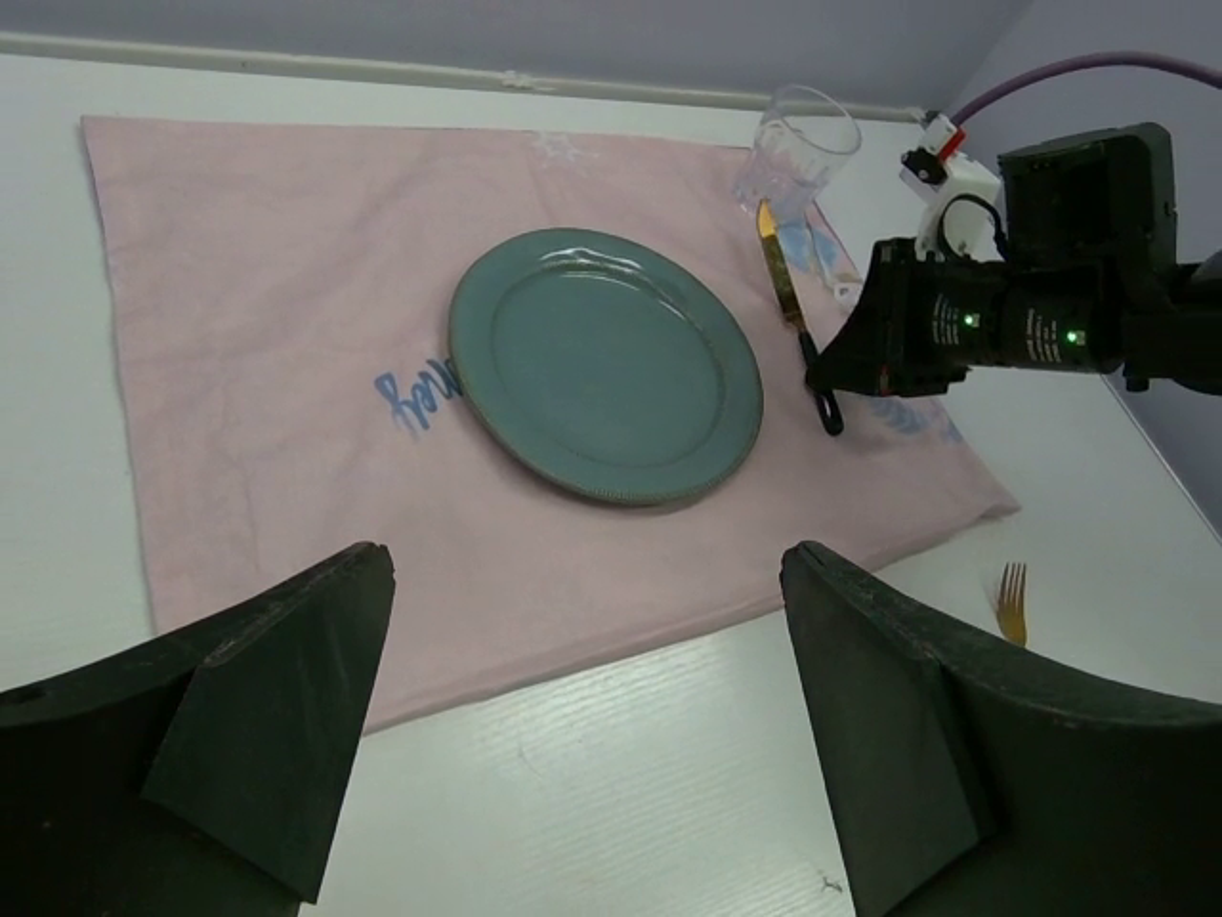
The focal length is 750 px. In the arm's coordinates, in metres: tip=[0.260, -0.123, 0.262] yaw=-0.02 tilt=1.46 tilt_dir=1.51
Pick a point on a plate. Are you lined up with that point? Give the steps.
Plate: pixel (604, 367)
Spot straight below the gripper: (427, 777)
Error right in the picture ≈ 0.081 m
Error up in the picture ≈ 0.259 m
Picture right, in the arm's axes = (cos(yaw), sin(yaw)) = (cos(-0.02), sin(-0.02)) = (1.000, -0.020)
Picture up, in the arm's axes = (-sin(yaw), cos(yaw)) = (0.020, 1.000)
Move = error right × picture right + error up × picture up = 0.081 × (1.000, -0.020) + 0.259 × (0.020, 1.000) = (0.086, 0.257) m
Goal = tip + move = (0.260, -0.123) + (0.086, 0.257) = (0.346, 0.134) m
Length of the move = √(0.086² + 0.257²) = 0.271 m
Lined up (within 0.02 m)? 0.271 ≥ 0.02, so no
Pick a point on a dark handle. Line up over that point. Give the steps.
Dark handle: pixel (825, 400)
Spot straight below the gripper: (427, 777)
Error right in the picture ≈ 0.256 m
Error up in the picture ≈ 0.278 m
Picture right, in the arm's axes = (cos(yaw), sin(yaw)) = (cos(-0.02), sin(-0.02)) = (1.000, -0.020)
Picture up, in the arm's axes = (-sin(yaw), cos(yaw)) = (0.020, 1.000)
Move = error right × picture right + error up × picture up = 0.256 × (1.000, -0.020) + 0.278 × (0.020, 1.000) = (0.262, 0.273) m
Goal = tip + move = (0.260, -0.123) + (0.262, 0.273) = (0.522, 0.150) m
Length of the move = √(0.262² + 0.273²) = 0.378 m
Lined up to begin with (within 0.02 m)? 0.378 ≥ 0.02, so no
